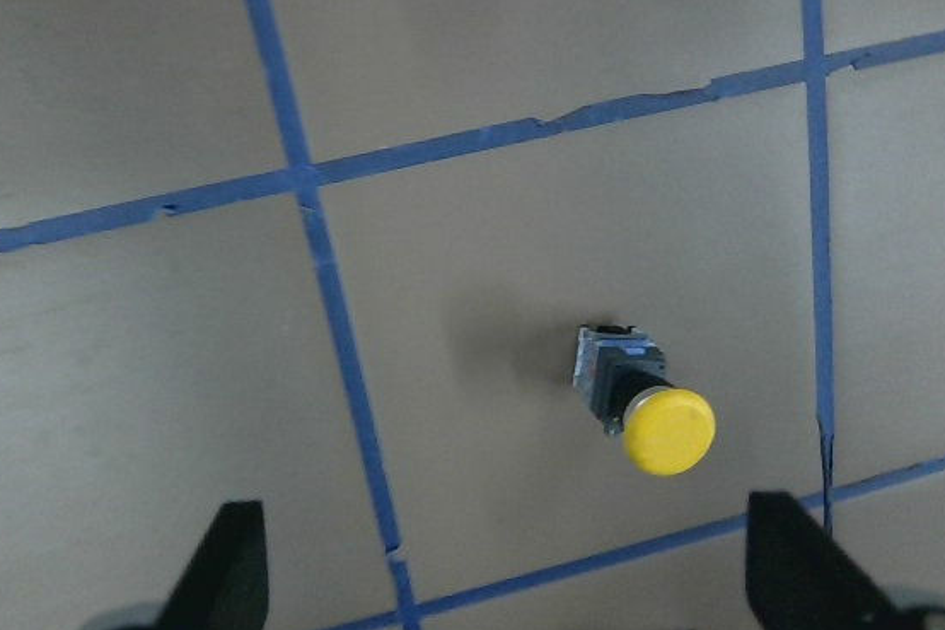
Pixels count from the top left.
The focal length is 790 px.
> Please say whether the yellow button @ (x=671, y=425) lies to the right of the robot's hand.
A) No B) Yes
B
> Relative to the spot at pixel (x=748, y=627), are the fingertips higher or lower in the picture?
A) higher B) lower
A
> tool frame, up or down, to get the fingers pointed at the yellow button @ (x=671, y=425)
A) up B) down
B
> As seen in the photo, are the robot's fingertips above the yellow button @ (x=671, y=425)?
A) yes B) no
B
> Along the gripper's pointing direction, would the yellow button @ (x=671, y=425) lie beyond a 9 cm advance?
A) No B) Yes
B
